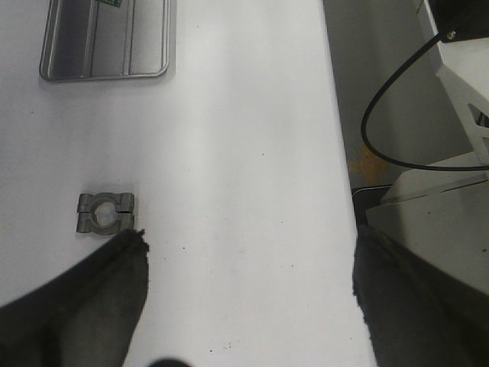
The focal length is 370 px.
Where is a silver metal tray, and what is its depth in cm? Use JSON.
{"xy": [97, 40], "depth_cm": 43.7}
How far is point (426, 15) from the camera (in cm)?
41.4
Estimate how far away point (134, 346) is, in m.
0.331
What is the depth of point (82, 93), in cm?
41.7
